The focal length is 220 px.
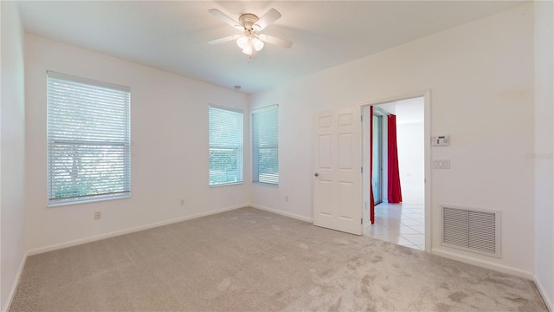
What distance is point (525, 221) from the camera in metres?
2.29

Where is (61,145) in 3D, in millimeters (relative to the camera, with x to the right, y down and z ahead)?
(-2974, -150, 3055)

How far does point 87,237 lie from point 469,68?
18.1 feet

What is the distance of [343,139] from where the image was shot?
371cm

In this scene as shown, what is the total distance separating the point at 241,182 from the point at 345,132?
281 centimetres

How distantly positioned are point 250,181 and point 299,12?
389 centimetres

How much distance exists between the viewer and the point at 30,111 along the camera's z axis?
2820mm

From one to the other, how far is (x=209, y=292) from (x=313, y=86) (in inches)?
141

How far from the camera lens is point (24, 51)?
108 inches

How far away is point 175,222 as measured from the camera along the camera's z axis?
4152mm

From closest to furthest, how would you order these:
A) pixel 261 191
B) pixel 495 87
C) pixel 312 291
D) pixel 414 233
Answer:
pixel 312 291 → pixel 495 87 → pixel 414 233 → pixel 261 191

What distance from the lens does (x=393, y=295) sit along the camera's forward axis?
6.48 ft

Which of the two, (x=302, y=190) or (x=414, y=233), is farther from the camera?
(x=302, y=190)

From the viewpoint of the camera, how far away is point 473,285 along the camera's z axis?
214 cm

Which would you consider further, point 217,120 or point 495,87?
point 217,120

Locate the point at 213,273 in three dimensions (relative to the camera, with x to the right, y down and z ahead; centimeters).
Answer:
(-68, 126, 237)

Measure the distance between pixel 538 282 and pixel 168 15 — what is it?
15.1 feet

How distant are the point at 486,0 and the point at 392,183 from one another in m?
4.43

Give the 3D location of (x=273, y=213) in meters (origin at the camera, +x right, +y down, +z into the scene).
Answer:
(-0.08, 1.25, 4.79)

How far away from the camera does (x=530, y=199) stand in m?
2.28

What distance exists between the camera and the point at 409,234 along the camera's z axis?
353 cm

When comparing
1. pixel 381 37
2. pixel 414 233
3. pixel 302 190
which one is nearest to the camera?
pixel 381 37

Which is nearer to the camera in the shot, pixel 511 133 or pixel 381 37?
pixel 511 133
